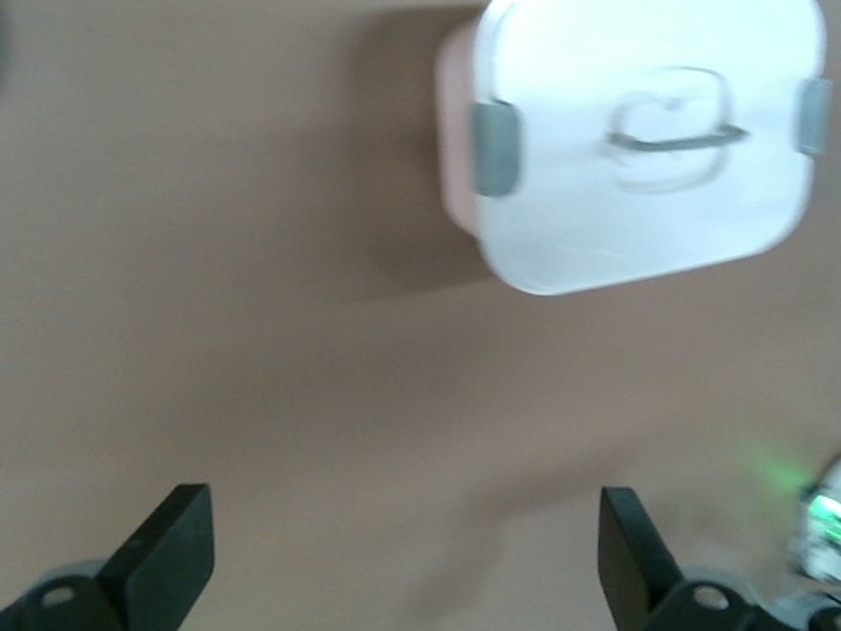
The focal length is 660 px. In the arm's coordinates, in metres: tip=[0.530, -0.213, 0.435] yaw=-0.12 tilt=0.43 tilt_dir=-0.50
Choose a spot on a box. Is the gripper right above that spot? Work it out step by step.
Box: at (629, 65)
Going straight down, the gripper lands at: (228, 236)
Gap right in the picture ≈ 0.286 m
Gap up in the picture ≈ 0.130 m
Picture right, in the arm's axes = (cos(yaw), sin(yaw)) = (cos(-0.12), sin(-0.12)) = (0.993, -0.120)
Picture up, in the arm's axes = (-sin(yaw), cos(yaw)) = (0.120, 0.993)
Move = gap right × picture right + gap up × picture up = 0.286 × (0.993, -0.120) + 0.130 × (0.120, 0.993) = (0.300, 0.095) m
Target = tip + move = (0.530, -0.213) + (0.300, 0.095) = (0.830, -0.118) m
Distance to move = √(0.300² + 0.095²) = 0.315 m
Lined up (within 0.02 m)? 0.315 ≥ 0.02, so no
